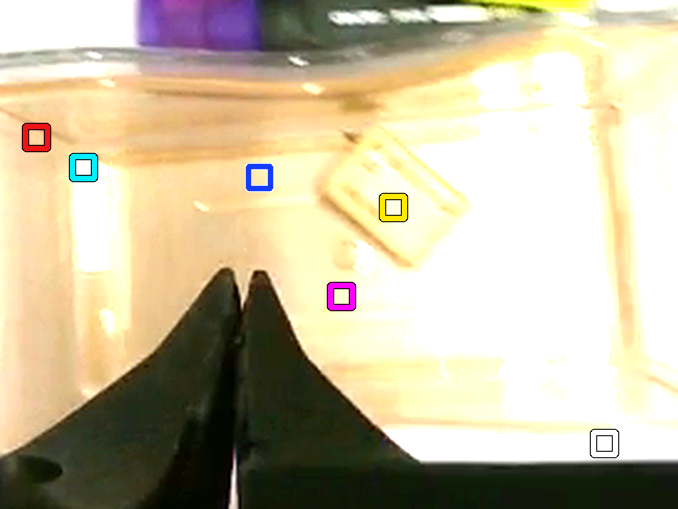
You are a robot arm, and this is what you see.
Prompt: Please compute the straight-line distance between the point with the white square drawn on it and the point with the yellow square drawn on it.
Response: 81 mm

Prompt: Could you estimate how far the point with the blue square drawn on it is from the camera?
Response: 263 mm

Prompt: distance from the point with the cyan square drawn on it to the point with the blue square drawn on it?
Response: 49 mm

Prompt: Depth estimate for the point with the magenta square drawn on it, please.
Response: 261 mm

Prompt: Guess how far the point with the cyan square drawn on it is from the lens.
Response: 264 mm

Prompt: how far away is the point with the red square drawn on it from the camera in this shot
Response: 235 mm

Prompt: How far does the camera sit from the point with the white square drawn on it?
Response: 258 mm

